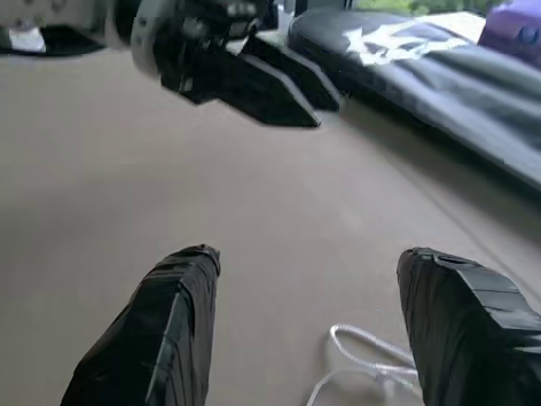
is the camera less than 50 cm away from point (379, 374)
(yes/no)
Yes

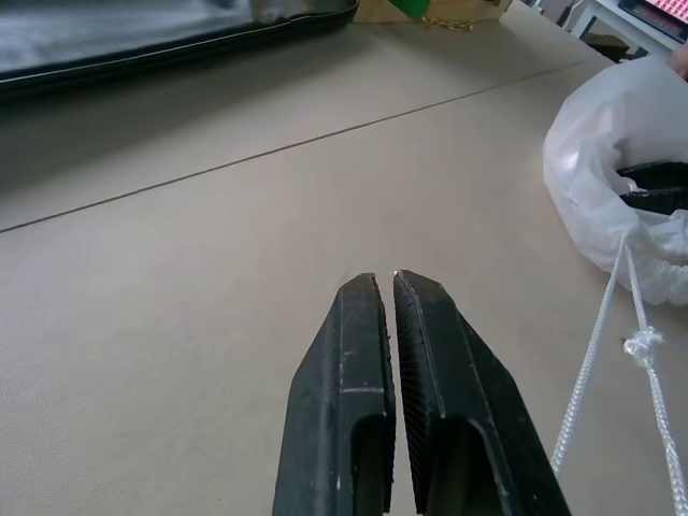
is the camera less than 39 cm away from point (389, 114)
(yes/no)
Yes

